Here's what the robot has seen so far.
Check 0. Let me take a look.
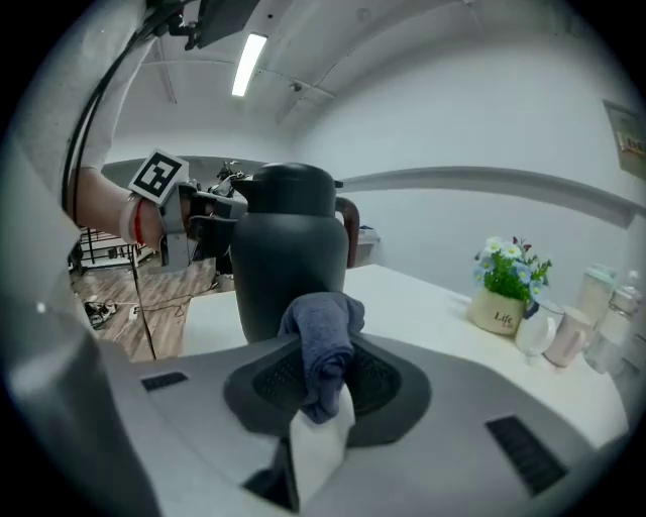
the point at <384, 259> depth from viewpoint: 1.8 meters
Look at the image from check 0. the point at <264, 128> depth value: 2.9 meters
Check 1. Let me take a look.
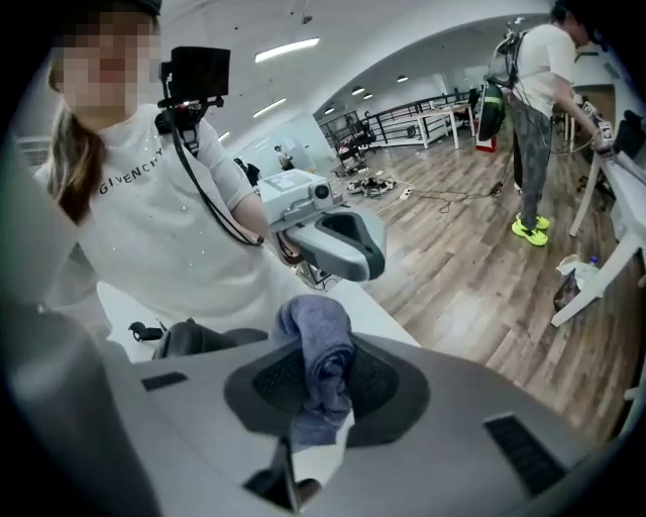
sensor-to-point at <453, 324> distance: 0.7 meters
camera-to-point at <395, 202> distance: 1.8 meters
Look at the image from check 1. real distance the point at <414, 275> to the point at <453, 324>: 0.4 meters
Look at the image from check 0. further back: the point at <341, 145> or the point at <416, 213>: the point at <341, 145>
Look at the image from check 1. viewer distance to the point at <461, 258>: 0.9 meters
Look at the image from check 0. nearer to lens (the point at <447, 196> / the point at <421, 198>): the point at <447, 196>
